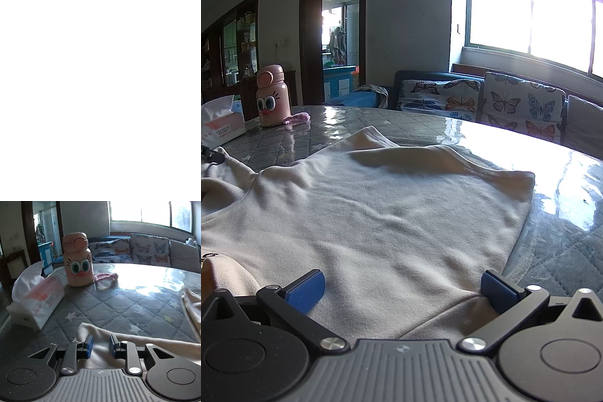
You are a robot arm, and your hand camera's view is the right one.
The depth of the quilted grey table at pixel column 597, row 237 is 19.6 centimetres.
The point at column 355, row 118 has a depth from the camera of 51.6 centimetres.
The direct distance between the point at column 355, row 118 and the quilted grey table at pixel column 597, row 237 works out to 50.4 centimetres.
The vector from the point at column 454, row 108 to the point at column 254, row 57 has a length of 294.2 centimetres.
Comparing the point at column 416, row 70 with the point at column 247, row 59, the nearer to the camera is the point at column 416, row 70.
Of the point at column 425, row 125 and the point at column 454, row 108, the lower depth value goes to the point at column 425, row 125.
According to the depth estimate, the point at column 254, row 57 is 246.8 centimetres from the camera.
